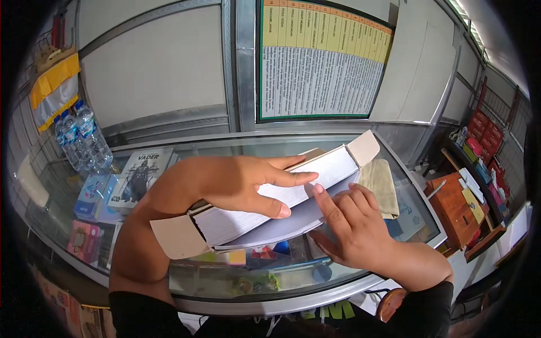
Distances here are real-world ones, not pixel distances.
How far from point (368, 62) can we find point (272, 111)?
29.99 inches

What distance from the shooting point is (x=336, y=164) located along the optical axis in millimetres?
241

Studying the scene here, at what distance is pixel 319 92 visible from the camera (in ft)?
3.406

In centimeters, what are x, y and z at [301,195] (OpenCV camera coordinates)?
(3.4, 4.0, 20.1)

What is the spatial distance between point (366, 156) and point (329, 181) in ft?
0.257

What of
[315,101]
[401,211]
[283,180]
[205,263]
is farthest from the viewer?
[315,101]

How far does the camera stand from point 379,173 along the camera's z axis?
0.348 m

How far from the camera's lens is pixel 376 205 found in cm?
18.5

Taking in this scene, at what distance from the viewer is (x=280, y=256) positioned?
36.1cm

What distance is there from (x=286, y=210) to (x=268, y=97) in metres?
0.938

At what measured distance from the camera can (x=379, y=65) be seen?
90.9 centimetres

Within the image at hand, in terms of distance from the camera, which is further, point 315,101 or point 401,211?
point 315,101

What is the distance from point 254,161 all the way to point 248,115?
2.987 ft

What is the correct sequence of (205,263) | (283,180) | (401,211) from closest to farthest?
(283,180), (205,263), (401,211)

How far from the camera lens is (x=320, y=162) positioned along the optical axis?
0.769ft

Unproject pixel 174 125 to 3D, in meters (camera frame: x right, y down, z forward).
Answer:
(-0.680, -0.250, 1.048)

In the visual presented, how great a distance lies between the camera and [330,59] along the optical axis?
34.38 inches

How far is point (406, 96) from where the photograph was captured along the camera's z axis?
109.3cm

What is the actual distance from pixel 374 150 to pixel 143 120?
4.361 feet

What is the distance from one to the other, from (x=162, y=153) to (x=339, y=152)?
451 millimetres

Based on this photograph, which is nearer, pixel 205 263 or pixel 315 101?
pixel 205 263

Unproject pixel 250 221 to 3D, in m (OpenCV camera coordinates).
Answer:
(-0.023, 0.063, 0.173)
